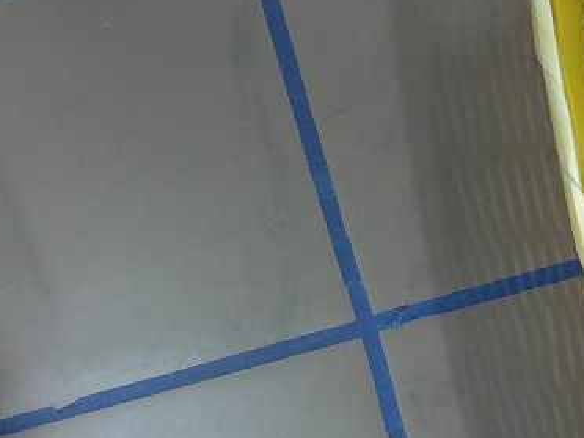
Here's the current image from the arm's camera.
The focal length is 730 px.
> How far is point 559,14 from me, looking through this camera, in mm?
It's about 325 mm away.
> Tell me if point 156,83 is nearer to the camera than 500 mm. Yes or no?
yes
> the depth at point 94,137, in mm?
Its depth is about 410 mm.
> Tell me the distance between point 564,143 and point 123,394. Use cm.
About 27.5 cm, straight-line.
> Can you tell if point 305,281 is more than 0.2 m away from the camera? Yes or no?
yes
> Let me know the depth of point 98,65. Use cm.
I'd estimate 40.7 cm.
